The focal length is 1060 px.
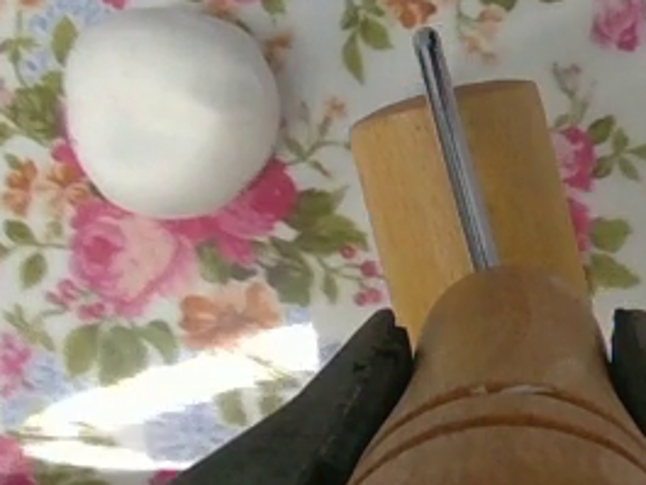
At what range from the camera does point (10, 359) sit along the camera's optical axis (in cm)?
28.9

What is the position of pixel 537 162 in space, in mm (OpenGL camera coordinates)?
(42, 16, -202)

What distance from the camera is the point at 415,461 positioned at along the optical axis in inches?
3.32

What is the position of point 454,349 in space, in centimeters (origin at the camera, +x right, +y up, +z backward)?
(1.5, -1.2, -11.7)

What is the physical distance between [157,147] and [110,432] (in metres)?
0.080

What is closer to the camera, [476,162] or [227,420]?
[476,162]

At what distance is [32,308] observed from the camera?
0.946 feet

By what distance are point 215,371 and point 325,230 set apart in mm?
46

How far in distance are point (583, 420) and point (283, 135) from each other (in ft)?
0.640

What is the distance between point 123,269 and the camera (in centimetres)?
28.6

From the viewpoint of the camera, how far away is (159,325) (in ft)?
0.936

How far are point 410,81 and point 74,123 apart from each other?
8.4cm

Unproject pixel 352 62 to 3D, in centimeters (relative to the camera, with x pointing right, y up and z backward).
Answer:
(0.8, 4.8, -28.0)

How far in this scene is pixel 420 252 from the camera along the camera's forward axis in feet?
0.641

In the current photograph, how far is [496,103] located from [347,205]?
85 mm

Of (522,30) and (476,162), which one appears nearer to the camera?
(476,162)

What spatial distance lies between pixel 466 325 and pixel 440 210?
0.066m

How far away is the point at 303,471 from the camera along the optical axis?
92mm

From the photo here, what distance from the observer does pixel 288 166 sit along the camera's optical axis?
28.2 cm

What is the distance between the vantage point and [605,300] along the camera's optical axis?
0.903 ft

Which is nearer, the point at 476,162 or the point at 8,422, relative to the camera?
the point at 476,162
